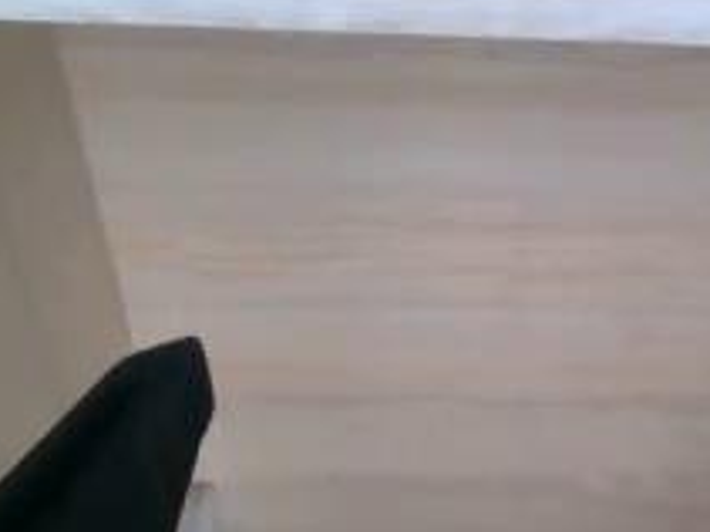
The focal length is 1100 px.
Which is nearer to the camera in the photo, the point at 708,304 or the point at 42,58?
the point at 42,58

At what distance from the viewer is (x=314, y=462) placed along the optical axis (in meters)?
1.070

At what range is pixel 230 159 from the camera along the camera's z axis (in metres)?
0.867

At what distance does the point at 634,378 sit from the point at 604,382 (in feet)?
0.092

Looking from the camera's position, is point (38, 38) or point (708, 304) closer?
point (38, 38)

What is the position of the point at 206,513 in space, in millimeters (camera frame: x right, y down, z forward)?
(-141, 238, 1077)

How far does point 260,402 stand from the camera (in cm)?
102.3

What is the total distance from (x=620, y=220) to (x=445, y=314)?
0.560 ft

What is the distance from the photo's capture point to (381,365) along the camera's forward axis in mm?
989

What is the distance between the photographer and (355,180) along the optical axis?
0.873 metres

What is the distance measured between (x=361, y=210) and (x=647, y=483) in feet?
1.374

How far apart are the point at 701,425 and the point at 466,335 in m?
0.254

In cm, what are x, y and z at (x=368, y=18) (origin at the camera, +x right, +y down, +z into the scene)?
(0.4, -6.0, 29.0)

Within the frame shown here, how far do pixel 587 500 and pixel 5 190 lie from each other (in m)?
0.629

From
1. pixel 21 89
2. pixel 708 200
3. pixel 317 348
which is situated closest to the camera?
pixel 21 89

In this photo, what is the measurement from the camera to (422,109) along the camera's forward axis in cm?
83.4

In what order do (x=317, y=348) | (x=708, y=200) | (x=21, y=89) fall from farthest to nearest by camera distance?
(x=317, y=348) → (x=708, y=200) → (x=21, y=89)

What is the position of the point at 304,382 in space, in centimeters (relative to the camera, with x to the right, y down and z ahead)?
(-4.4, 10.6, 100.3)

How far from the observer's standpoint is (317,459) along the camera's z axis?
3.500ft

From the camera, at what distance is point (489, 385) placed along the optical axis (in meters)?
0.998

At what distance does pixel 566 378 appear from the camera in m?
0.990

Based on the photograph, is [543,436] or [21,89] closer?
[21,89]

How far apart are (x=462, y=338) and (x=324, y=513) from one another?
26.9cm
